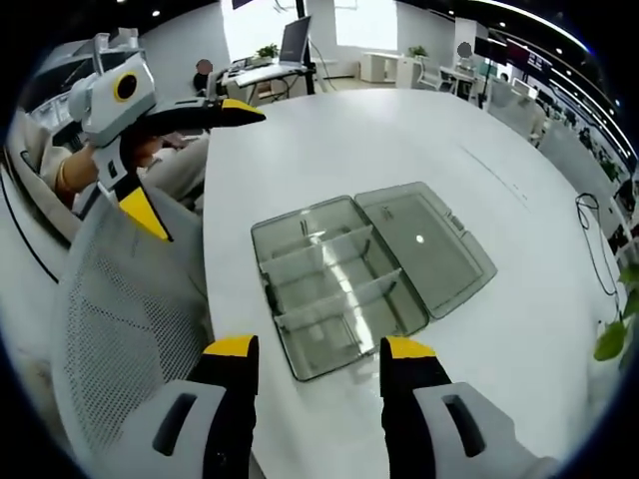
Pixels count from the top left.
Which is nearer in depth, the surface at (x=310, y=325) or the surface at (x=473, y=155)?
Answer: The surface at (x=310, y=325) is closer to the camera.
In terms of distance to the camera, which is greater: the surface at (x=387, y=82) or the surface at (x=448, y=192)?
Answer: It's the surface at (x=387, y=82).
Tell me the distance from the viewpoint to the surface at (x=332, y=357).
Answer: The depth is 176 millimeters.
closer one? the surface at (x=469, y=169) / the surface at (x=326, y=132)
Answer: The surface at (x=469, y=169) is nearer.
